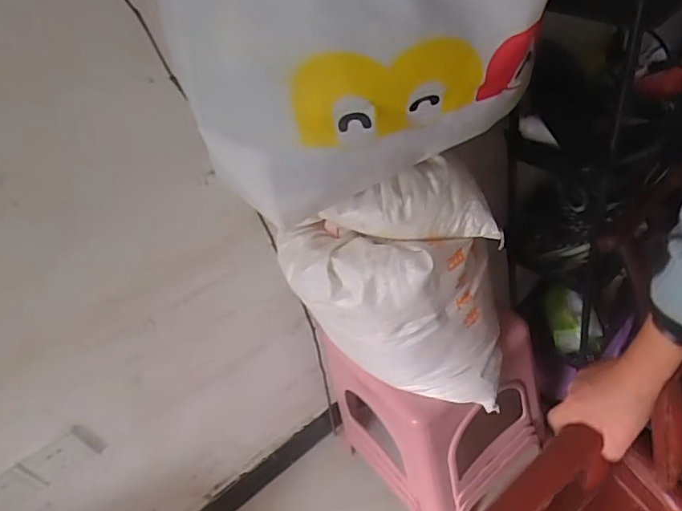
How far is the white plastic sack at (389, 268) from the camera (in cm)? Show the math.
Edges: (438, 154), (438, 400)
Physical size ≈ 35.2 cm
Size in the image = 400 - 154 = 246 px
Focal length ≈ 540 px
Distance from the camera = focal length · physical size / size in the image = 540 · 35.2 / 246 = 77.3 cm
